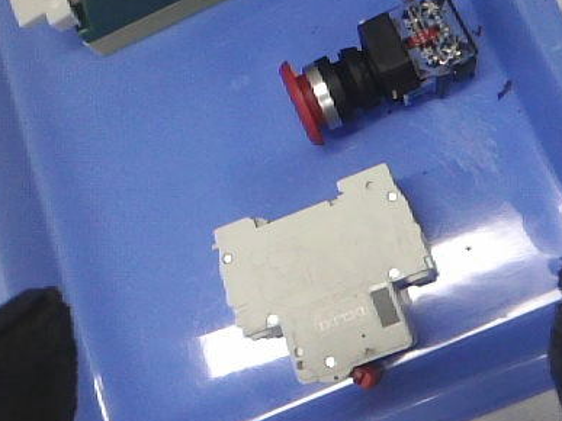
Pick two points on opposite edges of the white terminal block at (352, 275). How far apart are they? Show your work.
Physical span ≈ 7.8 cm
Edge pixels: (235, 322), (429, 245)
Apparent span = √((429 − 235)² + (322 − 245)²) = 209 px
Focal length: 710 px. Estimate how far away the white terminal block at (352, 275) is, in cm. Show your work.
Depth = focal length × physical span / apparent span = 710 × 7.8 / 209 = 26.5 cm
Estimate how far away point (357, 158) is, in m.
0.31
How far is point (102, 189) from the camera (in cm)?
32.9
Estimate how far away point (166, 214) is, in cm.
32.0
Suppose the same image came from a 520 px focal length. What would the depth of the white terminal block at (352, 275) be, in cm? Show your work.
Depth = focal length × physical span / apparent span = 520 × 7.8 / 209 = 19.4 cm
